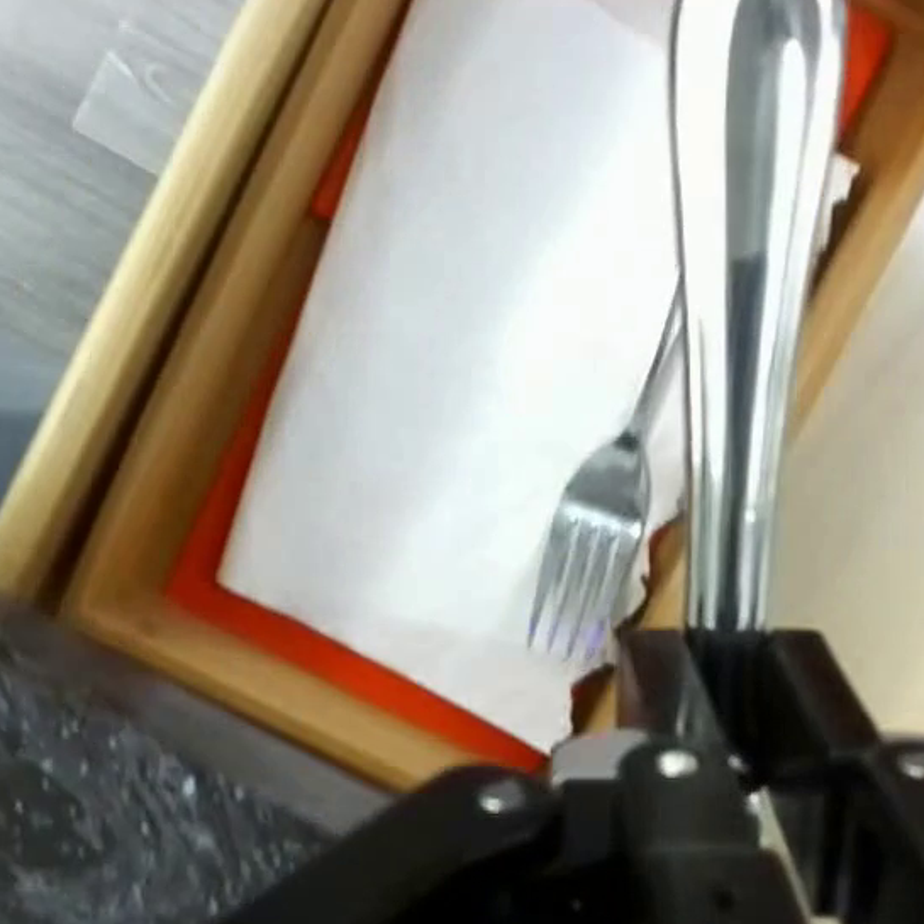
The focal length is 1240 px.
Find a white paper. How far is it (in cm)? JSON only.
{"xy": [431, 406], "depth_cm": 36.5}
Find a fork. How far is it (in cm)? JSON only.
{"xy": [601, 506], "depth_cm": 37.0}
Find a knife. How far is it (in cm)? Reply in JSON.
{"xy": [762, 321], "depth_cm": 16.7}
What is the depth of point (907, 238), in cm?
37.7
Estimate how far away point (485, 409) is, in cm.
36.6
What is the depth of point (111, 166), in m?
1.059
